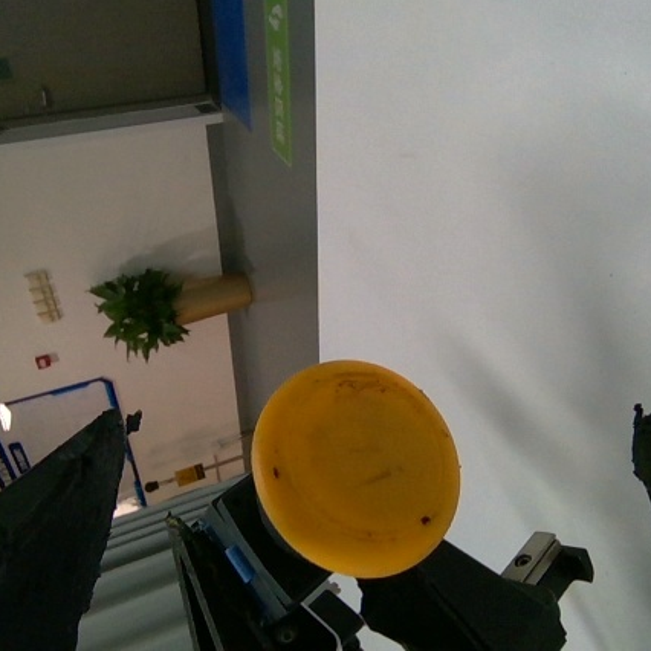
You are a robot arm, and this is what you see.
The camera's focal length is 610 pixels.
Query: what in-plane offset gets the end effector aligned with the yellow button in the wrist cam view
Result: Left 0.2 cm and down 0.5 cm.
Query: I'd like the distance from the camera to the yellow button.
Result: 10.1 cm.
